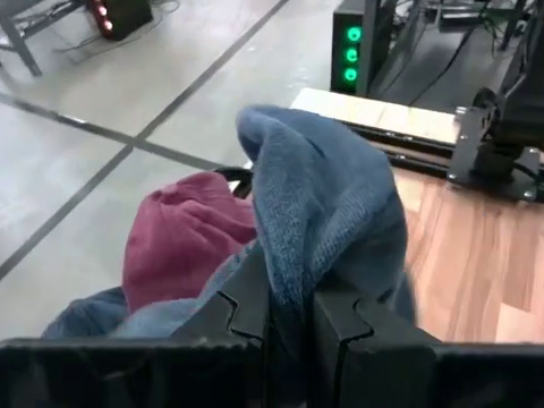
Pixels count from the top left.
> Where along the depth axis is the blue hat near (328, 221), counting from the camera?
9.6 cm
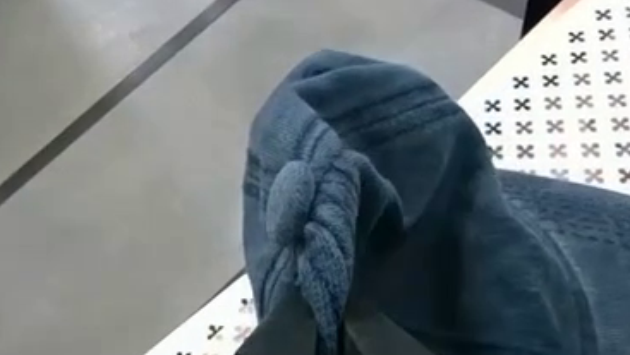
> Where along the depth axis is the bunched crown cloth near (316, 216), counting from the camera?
10.9 cm
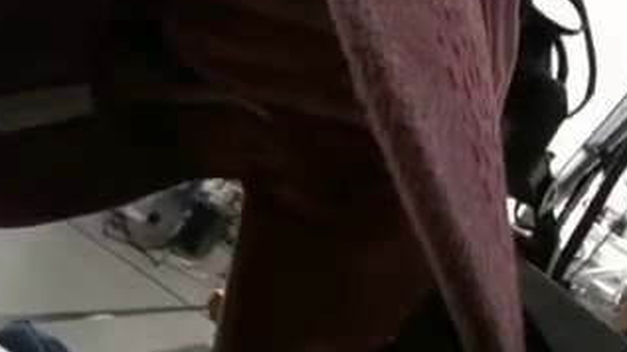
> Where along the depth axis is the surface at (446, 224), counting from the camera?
6.9 cm
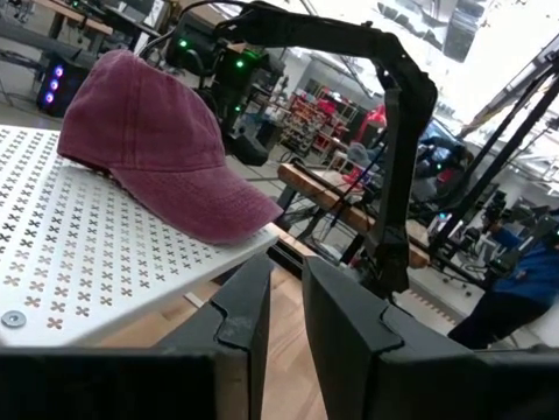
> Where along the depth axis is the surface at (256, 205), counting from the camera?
35.2 cm
